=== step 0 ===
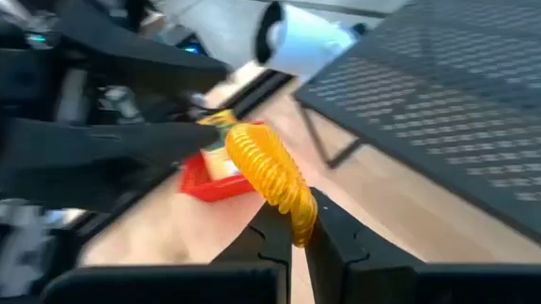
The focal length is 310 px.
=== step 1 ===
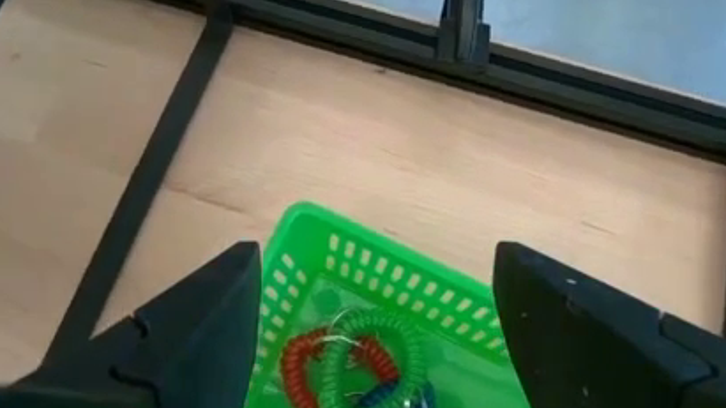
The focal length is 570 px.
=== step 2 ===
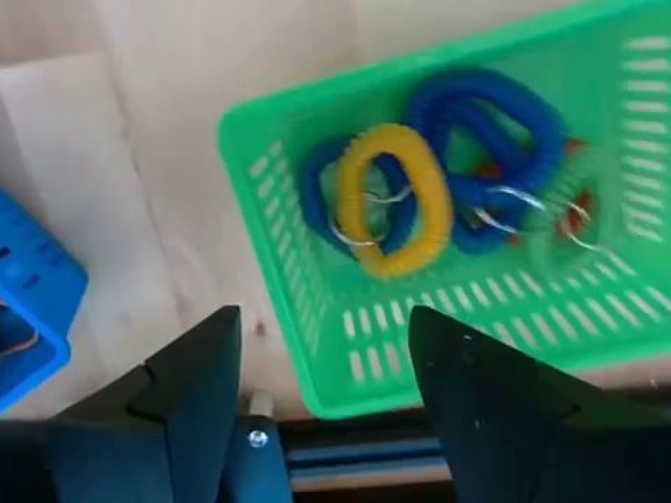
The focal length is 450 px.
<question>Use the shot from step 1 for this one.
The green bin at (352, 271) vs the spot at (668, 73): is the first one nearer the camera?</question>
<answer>yes</answer>
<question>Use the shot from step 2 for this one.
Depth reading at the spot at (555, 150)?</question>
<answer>It's roughly 6.5 inches from the lens.</answer>
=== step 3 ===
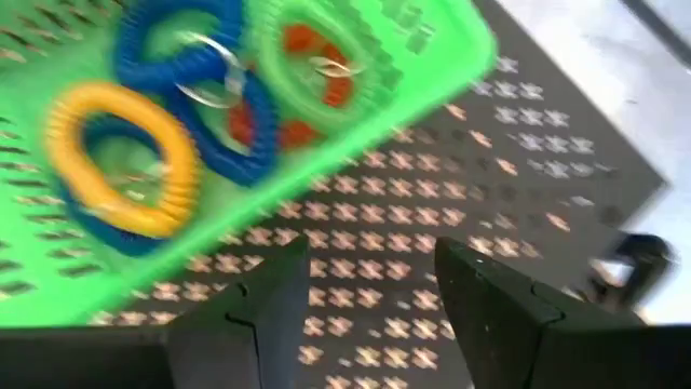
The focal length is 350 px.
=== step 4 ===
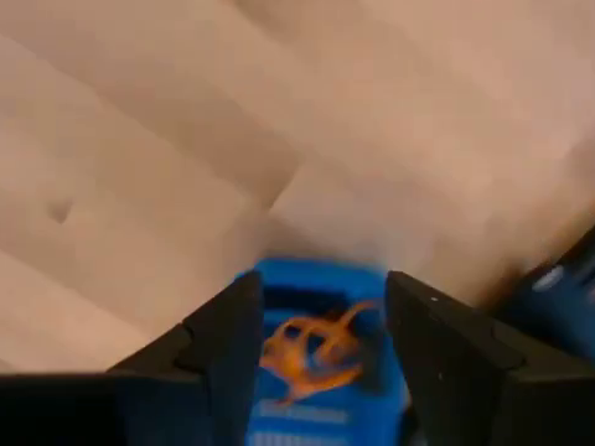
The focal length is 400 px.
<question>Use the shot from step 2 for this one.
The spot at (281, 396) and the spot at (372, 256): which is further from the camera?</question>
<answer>The spot at (281, 396) is further away.</answer>
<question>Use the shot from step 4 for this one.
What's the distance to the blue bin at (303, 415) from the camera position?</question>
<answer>Roughly 12.7 inches.</answer>
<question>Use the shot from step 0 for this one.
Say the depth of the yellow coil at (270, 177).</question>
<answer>Approximately 3.3 inches.</answer>
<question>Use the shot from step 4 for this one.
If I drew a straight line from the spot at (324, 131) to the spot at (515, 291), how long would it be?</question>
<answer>My estimate is 6.7 inches.</answer>
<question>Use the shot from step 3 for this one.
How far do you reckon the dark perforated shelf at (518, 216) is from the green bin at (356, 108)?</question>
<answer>About 3.3 inches.</answer>
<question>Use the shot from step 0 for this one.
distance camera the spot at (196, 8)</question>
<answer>It's 158.9 inches away.</answer>
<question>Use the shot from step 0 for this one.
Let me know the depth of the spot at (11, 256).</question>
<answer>5.2 inches.</answer>
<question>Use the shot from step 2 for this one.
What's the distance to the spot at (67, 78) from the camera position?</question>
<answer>I'd estimate 6.6 inches.</answer>
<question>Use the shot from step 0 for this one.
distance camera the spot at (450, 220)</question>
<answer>It's roughly 13.8 inches from the lens.</answer>
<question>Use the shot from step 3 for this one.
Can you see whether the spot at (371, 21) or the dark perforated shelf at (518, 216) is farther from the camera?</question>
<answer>The dark perforated shelf at (518, 216) sits farther back.</answer>
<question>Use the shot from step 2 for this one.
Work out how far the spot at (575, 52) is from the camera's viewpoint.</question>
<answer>Depth: 7.1 inches.</answer>
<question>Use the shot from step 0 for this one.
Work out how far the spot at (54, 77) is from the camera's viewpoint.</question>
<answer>5.8 inches.</answer>
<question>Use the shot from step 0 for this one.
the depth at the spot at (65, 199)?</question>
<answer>Its depth is about 5.2 inches.</answer>
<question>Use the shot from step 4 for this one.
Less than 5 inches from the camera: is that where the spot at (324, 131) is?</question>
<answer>no</answer>
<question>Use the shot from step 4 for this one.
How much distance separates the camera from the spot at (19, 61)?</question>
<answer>It's about 9.8 inches away.</answer>
